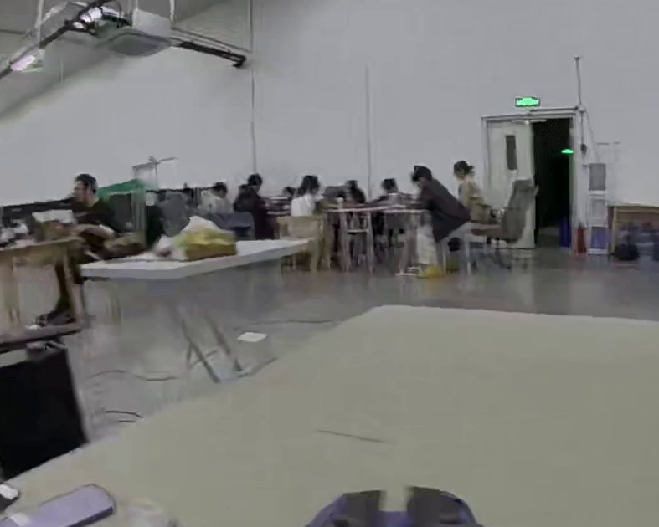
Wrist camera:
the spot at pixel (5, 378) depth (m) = 1.328
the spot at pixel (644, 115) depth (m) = 5.610
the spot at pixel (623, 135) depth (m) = 5.815
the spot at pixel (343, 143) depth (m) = 8.115
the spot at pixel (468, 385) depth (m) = 0.908
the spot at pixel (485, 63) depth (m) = 6.700
